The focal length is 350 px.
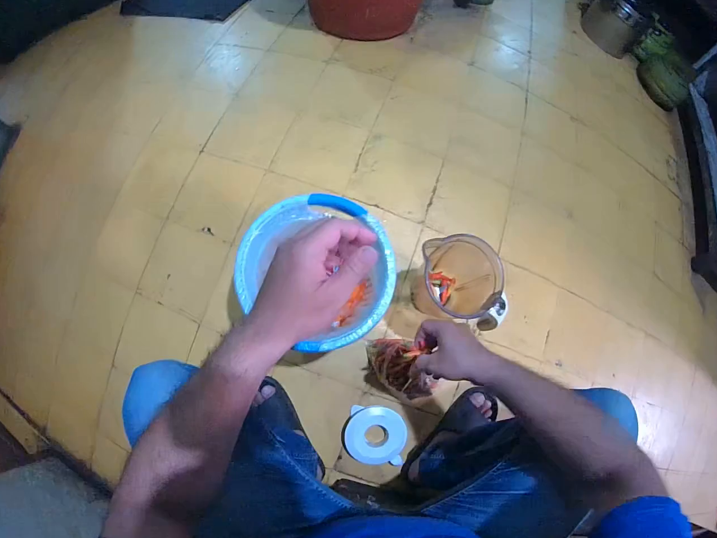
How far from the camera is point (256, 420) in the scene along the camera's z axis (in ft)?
1.249

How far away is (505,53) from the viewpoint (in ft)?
3.045

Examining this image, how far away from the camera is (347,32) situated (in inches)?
33.57

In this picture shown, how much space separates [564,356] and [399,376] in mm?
455

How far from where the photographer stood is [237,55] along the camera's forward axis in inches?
33.99

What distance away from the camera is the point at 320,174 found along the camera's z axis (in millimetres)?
808

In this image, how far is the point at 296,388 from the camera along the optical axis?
2.322ft

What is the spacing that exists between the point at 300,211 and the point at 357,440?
1.577 feet

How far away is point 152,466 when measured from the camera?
0.231 meters

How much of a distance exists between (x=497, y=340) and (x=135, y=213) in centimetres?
95.9

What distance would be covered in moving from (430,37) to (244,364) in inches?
42.78

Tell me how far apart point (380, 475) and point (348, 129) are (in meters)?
0.828

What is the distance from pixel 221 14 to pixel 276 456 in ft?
4.209

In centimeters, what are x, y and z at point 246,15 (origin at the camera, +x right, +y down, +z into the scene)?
(-35.9, -85.9, 89.3)

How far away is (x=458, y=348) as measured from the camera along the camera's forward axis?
432 millimetres

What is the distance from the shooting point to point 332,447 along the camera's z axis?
68.3cm

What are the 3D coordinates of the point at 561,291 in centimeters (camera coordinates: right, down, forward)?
(51.7, 4.9, 77.7)

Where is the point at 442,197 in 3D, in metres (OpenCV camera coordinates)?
(0.203, -0.172, 0.809)
